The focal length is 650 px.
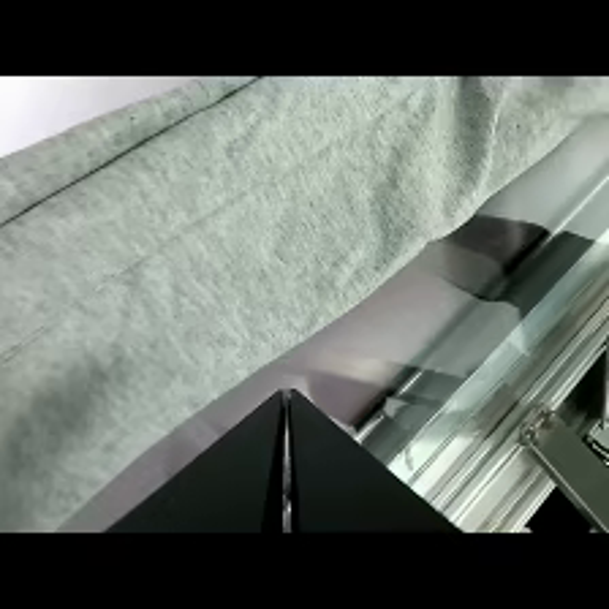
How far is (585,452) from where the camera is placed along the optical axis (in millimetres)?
496

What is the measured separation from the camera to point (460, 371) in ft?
1.467

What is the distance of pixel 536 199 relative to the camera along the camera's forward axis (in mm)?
434

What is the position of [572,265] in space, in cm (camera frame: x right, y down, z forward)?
(21.6, -3.7, 48.8)

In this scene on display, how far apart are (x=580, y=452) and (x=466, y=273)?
192mm

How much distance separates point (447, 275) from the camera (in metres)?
0.398

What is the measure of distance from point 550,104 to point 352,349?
0.189 m

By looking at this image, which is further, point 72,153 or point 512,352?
point 512,352

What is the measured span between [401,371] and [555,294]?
16.2 centimetres

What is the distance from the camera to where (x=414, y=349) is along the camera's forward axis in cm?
40.9

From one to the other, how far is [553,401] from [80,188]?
1.432 ft

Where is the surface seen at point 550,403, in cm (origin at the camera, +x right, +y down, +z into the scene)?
(21.4, 7.1, 52.3)

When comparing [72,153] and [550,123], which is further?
[550,123]

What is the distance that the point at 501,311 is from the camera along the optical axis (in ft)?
1.514

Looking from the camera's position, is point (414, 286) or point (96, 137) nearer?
point (96, 137)

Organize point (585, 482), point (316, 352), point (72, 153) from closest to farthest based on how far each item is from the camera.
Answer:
point (72, 153), point (316, 352), point (585, 482)

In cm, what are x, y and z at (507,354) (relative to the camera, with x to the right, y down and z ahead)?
(16.3, 2.9, 47.7)

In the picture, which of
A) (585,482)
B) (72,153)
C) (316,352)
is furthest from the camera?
(585,482)

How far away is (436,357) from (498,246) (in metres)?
0.085

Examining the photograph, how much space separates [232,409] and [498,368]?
0.242 meters

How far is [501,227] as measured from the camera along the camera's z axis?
16.60 inches

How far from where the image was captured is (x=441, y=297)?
40.4cm

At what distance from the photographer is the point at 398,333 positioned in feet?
1.267
